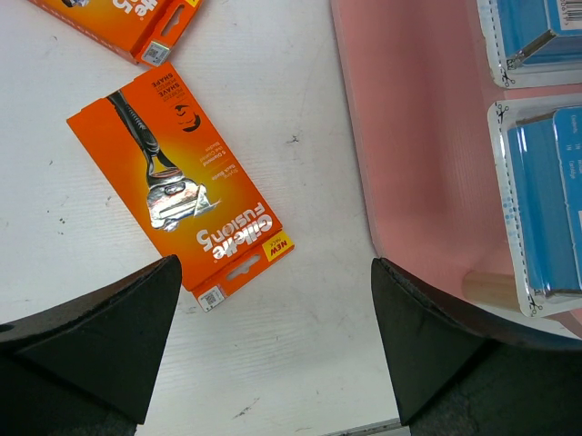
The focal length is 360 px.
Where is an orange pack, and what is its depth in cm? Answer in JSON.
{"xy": [148, 135], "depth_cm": 30.2}
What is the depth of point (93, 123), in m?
0.294
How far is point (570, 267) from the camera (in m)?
0.151
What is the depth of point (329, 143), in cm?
35.4
